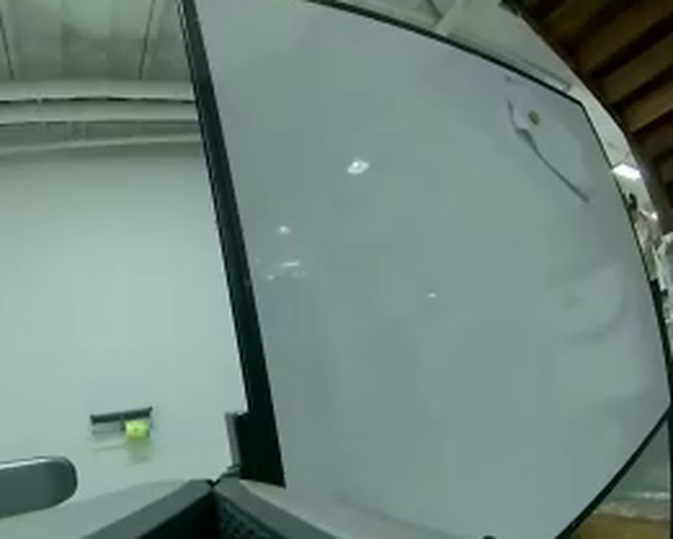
Q1. Under 9 inches from the camera, point (321, 9)? True or false?
A1. False

Q2. Under 20 inches from the camera, point (413, 509)? True or false?
A2. True

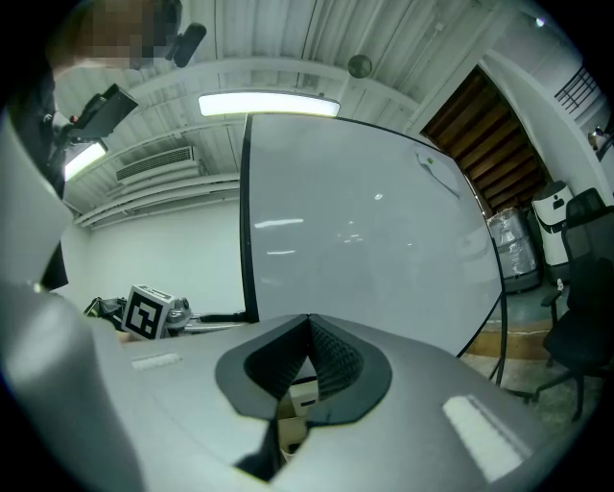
Q3. Under 7 inches from the camera, point (342, 307)? True or false?
A3. False

Q4. Under 20 inches from the camera, point (298, 309)? True or false?
A4. True

